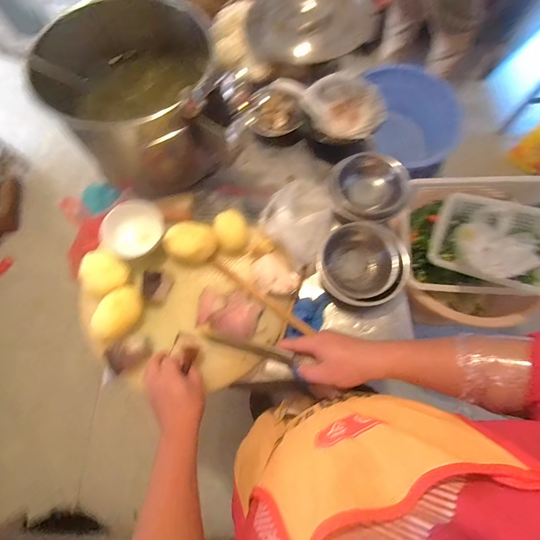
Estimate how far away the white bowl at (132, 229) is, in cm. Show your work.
Opposite edges: (99, 229), (165, 229)
Actual span: about 12.7 cm
Span in pixels = 165 - 99 = 66 px
Focal length: about 290 px
Distance from the camera = focal length * actual span / span in pixels = 290 * 12.7 / 66 = 55.8 cm
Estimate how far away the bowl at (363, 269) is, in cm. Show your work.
Opposite edges: (317, 264), (409, 264)
Actual span: about 18.3 cm
Span in pixels = 409 - 317 = 92 px
Distance from the camera = focal length * actual span / span in pixels = 290 * 18.3 / 92 = 57.7 cm
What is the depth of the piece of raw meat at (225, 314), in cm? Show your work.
Opposite edges: (198, 302), (258, 322)
Actual span: about 11.9 cm
Span in pixels = sqrt((258 - 198)^2 + (322 - 302)^2) = 63 px
Distance from the camera = focal length * actual span / span in pixels = 290 * 11.9 / 63 = 54.8 cm
